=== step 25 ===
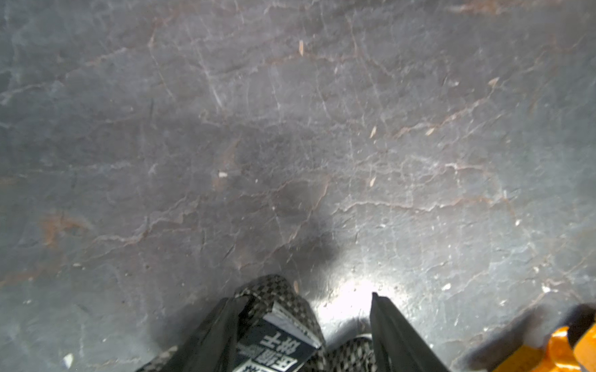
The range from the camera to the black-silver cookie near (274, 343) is 3.8 in.
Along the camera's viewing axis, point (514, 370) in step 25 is 5.2 in out.
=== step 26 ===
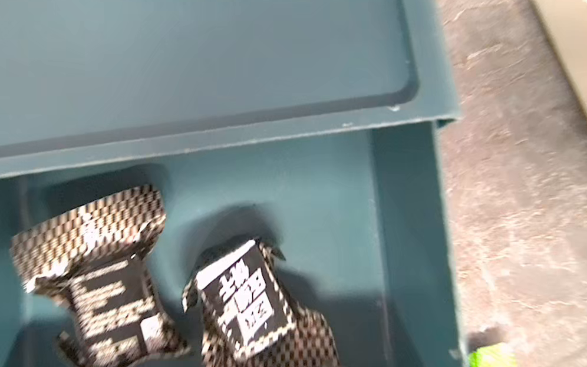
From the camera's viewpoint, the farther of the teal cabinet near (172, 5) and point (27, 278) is point (27, 278).
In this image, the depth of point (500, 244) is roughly 15.1 in.
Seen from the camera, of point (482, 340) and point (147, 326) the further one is point (482, 340).
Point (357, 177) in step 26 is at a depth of 8.2 in.
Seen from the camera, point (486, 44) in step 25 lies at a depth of 5.0 in.
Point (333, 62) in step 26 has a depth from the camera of 5.5 in.
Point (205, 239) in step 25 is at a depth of 4.4 in.
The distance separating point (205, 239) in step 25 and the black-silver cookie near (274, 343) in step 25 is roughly 2.1 in.
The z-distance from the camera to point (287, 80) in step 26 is 5.4 in.
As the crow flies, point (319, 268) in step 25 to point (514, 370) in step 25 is 5.2 in.
